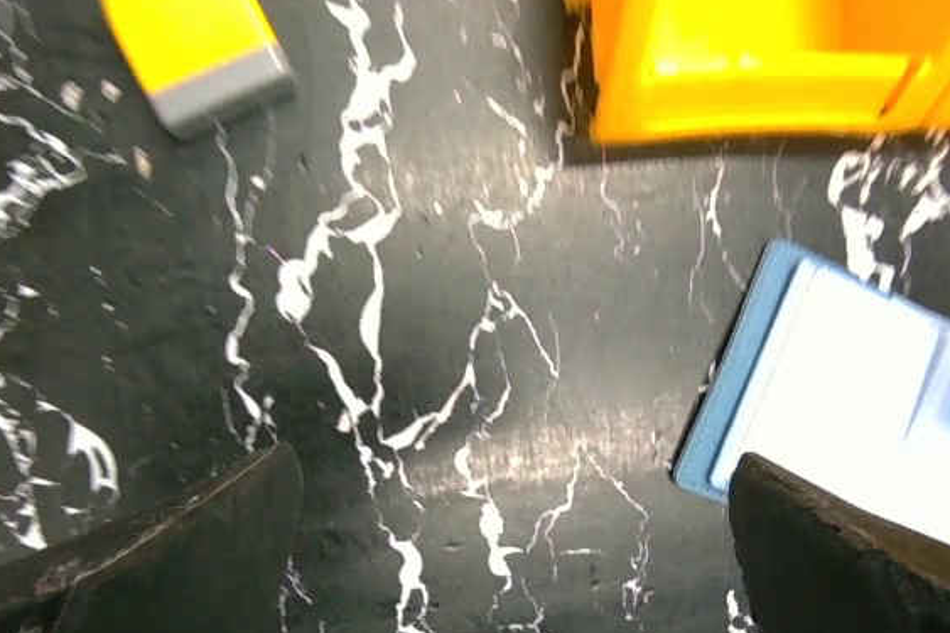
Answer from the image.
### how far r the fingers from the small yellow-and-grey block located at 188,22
About 6.8 in from the small yellow-and-grey block located at 188,22.

